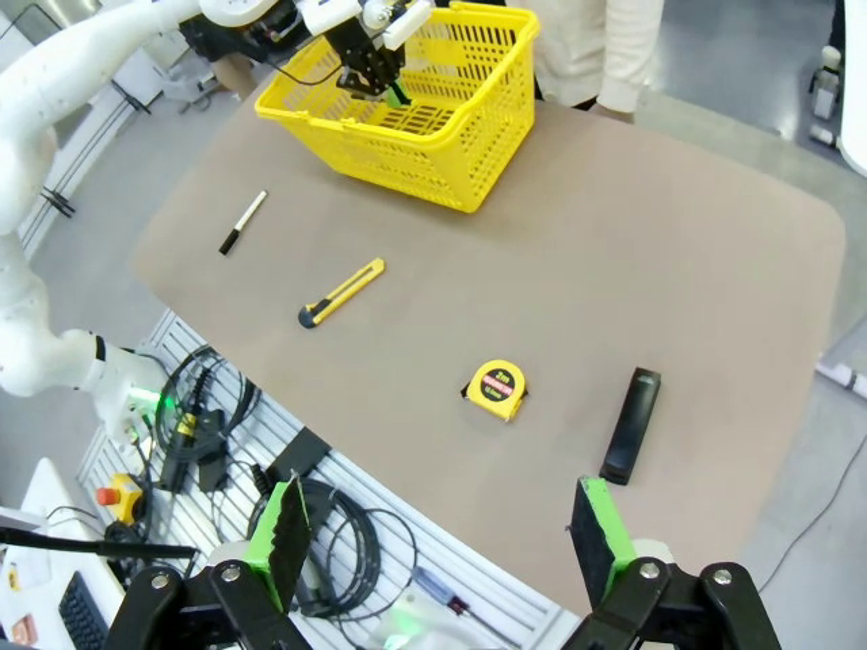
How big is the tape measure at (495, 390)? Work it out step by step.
Real span ≈ 5.9 cm
Endpoints: (485, 409), (511, 363)
Apparent span = sqrt((511 - 485)^2 + (409 - 363)^2) = 53 px
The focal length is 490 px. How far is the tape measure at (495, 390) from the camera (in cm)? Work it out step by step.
Distance from the camera = focal length * real span / apparent span = 490 * 5.9 / 53 = 54.5 cm
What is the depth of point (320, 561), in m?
0.69
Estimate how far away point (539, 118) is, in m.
0.69
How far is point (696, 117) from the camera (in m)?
1.66
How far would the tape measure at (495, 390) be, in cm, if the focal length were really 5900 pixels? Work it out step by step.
Distance from the camera = focal length * real span / apparent span = 5900 * 5.9 / 53 = 656.8 cm
